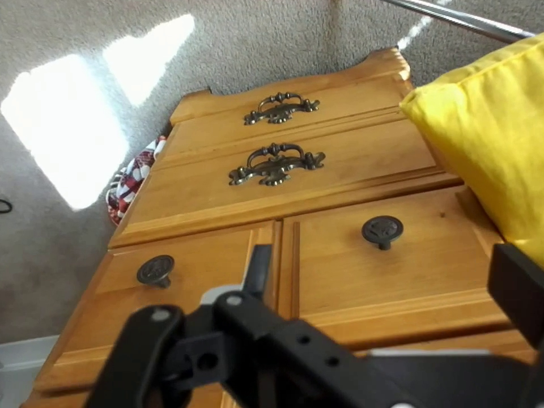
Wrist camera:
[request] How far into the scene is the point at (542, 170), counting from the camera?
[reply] About 0.26 metres.
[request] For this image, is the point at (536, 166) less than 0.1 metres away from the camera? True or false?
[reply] false
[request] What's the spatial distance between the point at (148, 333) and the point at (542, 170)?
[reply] It comes to 0.26 metres.
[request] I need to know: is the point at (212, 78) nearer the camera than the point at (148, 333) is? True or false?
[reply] false
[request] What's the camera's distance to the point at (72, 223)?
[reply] Roughly 0.95 metres from the viewpoint.
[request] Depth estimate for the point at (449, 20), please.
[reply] The camera is 0.45 metres from the point at (449, 20).
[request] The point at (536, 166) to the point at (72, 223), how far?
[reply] Close to 0.92 metres.
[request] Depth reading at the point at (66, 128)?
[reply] 0.82 metres or so.
